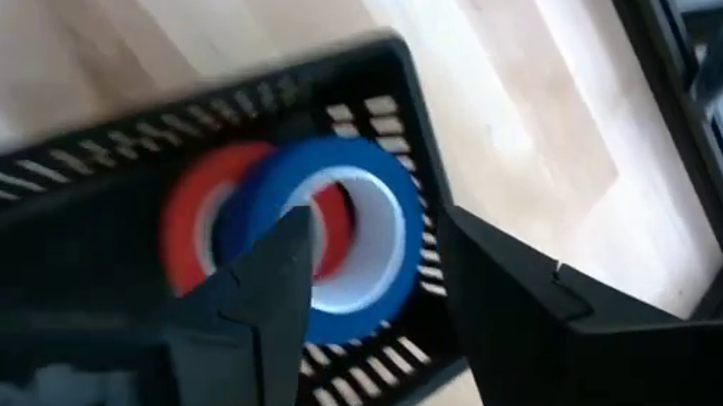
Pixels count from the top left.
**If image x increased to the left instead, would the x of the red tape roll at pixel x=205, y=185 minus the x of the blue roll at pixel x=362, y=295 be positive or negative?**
positive

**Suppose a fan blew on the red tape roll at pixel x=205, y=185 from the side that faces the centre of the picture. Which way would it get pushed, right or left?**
left

